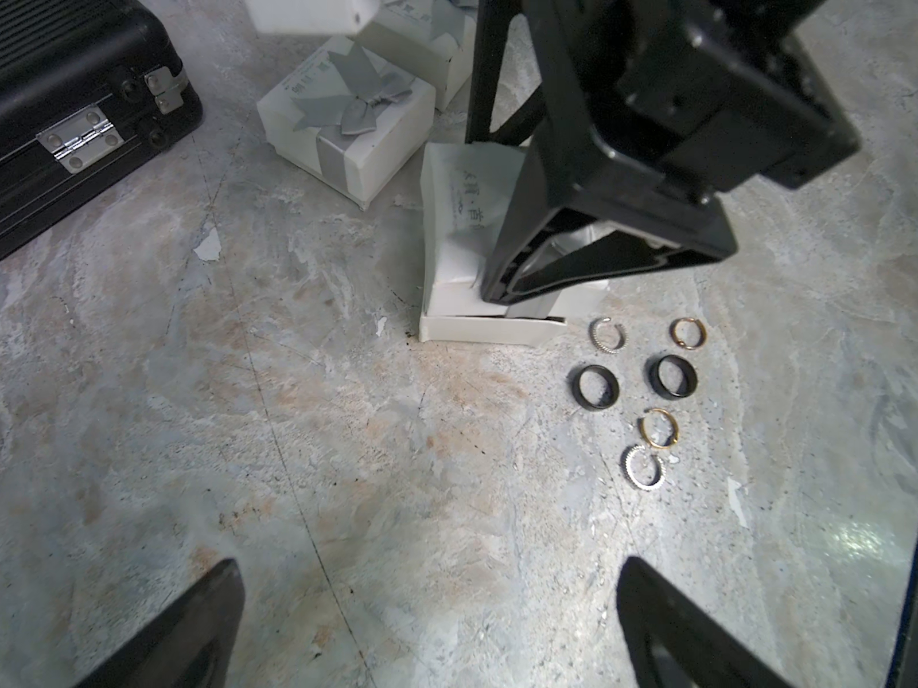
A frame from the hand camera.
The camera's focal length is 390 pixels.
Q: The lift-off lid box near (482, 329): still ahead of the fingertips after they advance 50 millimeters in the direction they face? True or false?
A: True
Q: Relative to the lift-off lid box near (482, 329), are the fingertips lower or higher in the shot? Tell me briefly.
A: The fingertips are lower in the shot.
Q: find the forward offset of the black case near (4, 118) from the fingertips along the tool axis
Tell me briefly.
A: Around 146 millimeters forward.
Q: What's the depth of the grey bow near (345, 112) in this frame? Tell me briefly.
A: Somewhere near 213 millimeters.
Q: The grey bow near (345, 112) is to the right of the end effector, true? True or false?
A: False
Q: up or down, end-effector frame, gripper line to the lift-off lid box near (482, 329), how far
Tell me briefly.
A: It's 9 millimeters up.
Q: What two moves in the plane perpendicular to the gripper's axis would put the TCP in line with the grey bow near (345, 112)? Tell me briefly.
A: Move the gripper 47 millimeters left and 102 millimeters up.
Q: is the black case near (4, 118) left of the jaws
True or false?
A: True
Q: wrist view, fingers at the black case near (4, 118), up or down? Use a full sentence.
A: It has to go up to point at the black case near (4, 118).
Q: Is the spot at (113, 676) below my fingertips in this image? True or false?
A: True.
